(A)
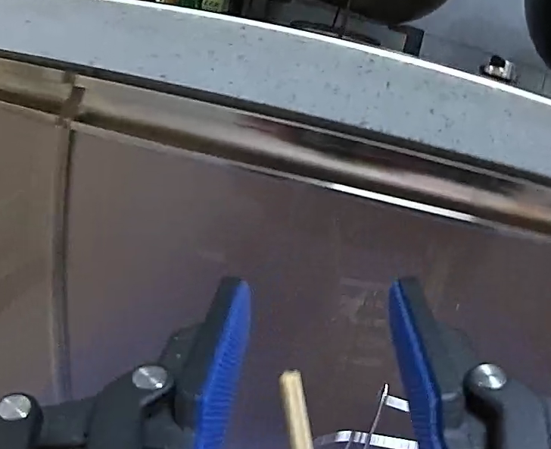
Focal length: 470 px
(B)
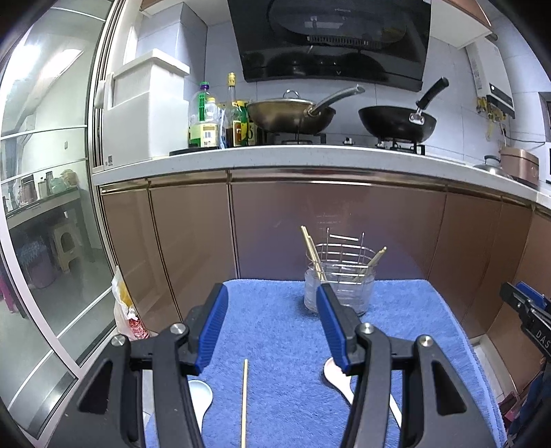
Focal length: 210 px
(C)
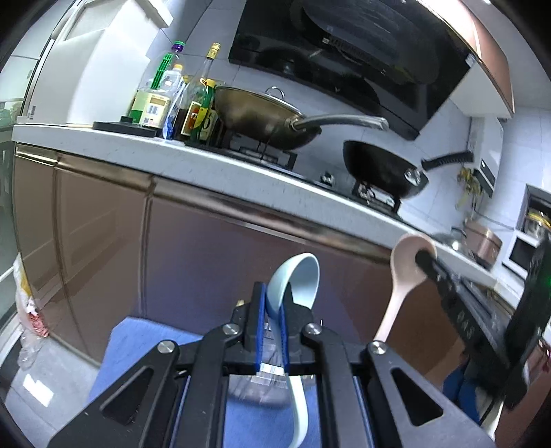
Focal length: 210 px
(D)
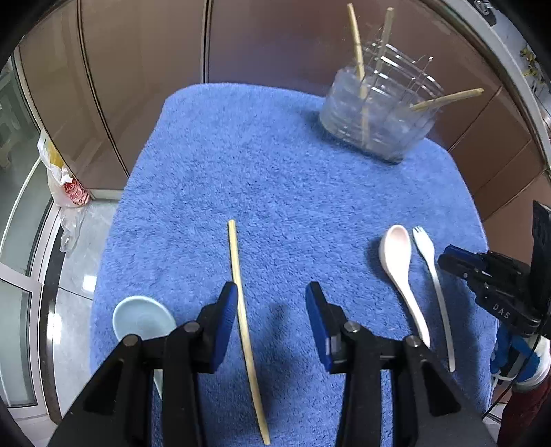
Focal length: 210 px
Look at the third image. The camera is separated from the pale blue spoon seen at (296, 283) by 13 cm.
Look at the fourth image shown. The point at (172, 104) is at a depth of 24 cm.
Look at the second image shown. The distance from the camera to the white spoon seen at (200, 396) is 23 cm.
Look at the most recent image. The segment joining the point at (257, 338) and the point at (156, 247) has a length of 11 cm.
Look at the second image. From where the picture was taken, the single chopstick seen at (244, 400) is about 24 cm away.
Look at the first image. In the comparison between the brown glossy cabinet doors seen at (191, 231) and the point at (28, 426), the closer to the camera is the point at (28, 426).
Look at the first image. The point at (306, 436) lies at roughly 22 cm from the camera.
